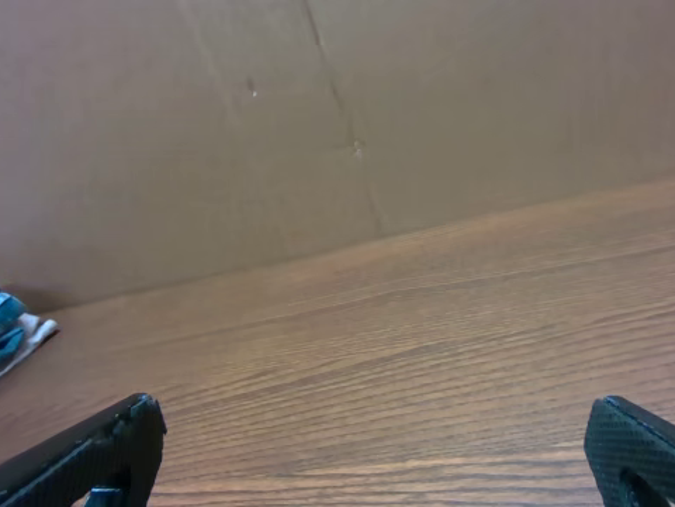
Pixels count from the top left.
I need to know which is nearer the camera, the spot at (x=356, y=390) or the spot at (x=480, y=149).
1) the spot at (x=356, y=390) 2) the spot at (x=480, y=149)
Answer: 1) the spot at (x=356, y=390)
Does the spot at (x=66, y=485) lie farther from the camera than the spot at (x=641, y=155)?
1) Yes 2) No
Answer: 2) No
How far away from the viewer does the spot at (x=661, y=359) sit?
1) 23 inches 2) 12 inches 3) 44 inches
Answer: 2) 12 inches
